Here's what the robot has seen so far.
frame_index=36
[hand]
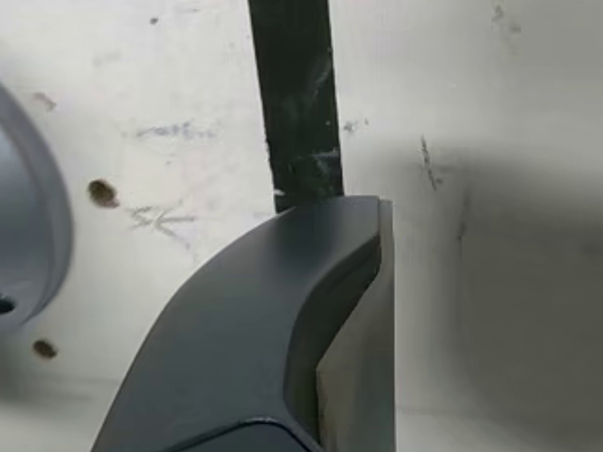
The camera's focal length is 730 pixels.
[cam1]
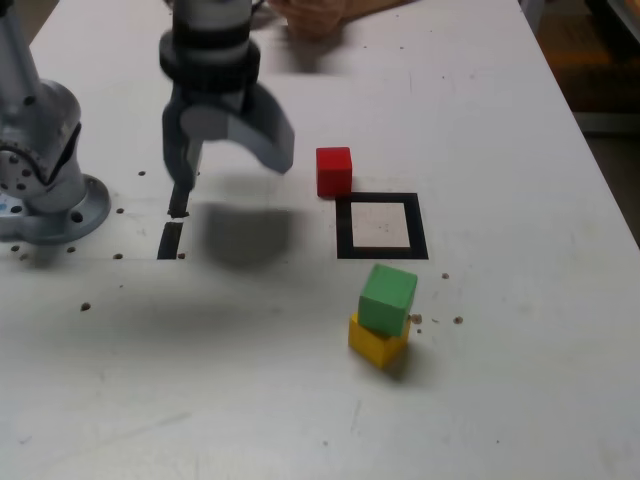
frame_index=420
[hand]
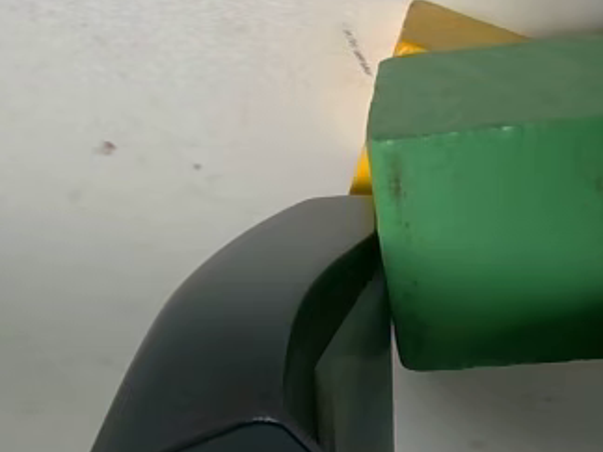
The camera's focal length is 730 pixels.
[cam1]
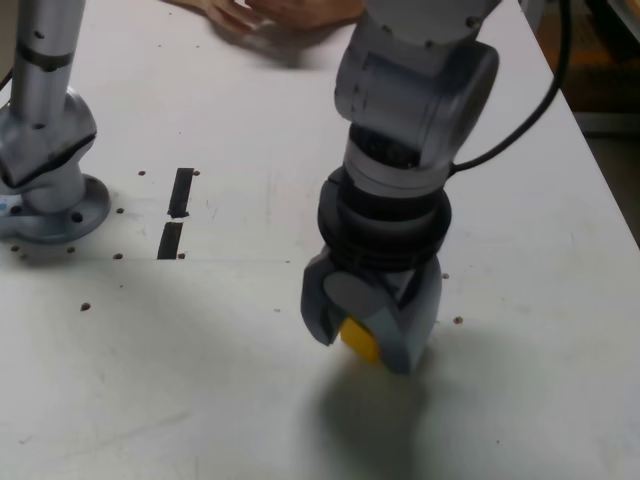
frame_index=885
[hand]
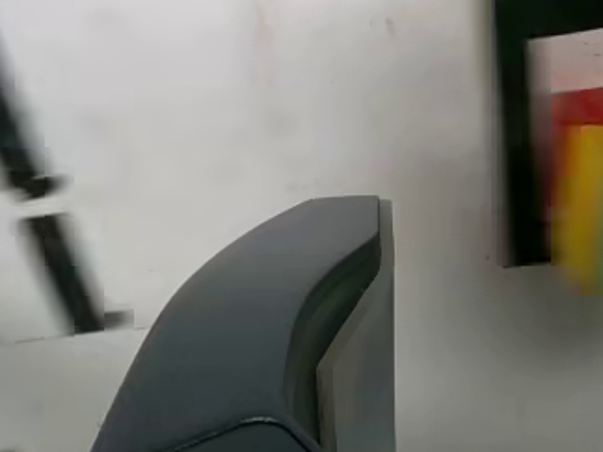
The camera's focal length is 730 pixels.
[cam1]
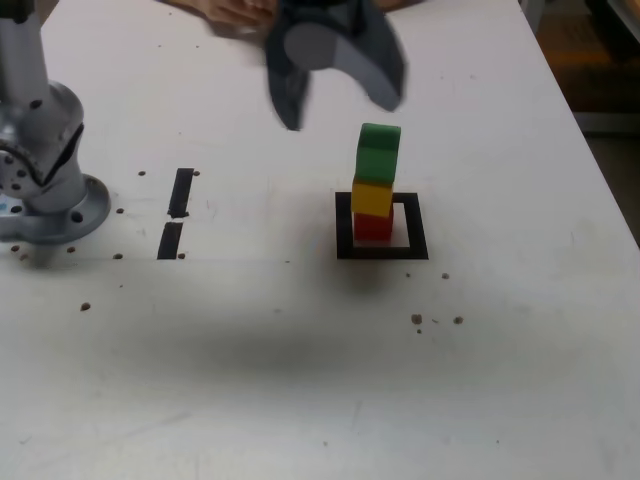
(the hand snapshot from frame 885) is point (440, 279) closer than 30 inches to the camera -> Yes
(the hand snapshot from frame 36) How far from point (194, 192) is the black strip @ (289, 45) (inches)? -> 2.0
